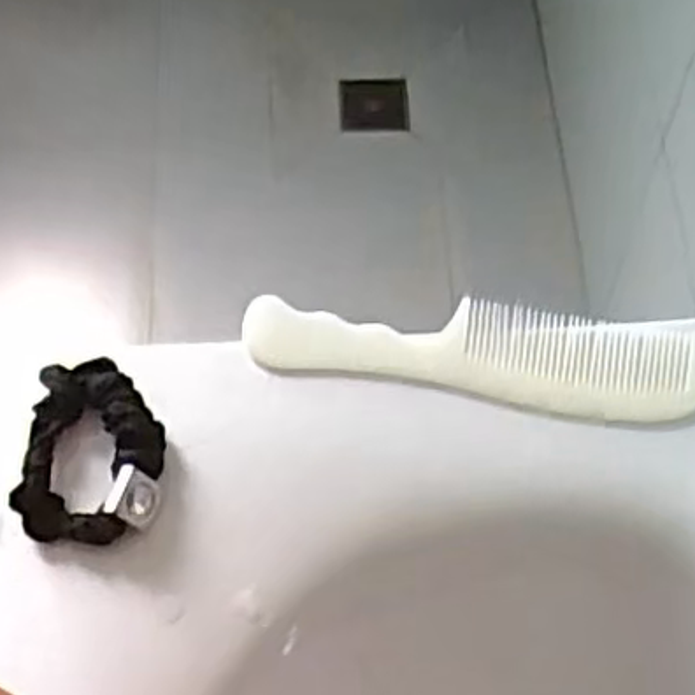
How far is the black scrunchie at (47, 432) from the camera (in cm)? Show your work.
Edge pixels: (96, 357), (96, 546)
True size ≈ 8.2 cm
Size in the image = 546 - 357 = 189 px
Focal length ≈ 1080 px
Depth = focal length × true size / size in the image = 1080 × 8.2 / 189 = 46.9 cm
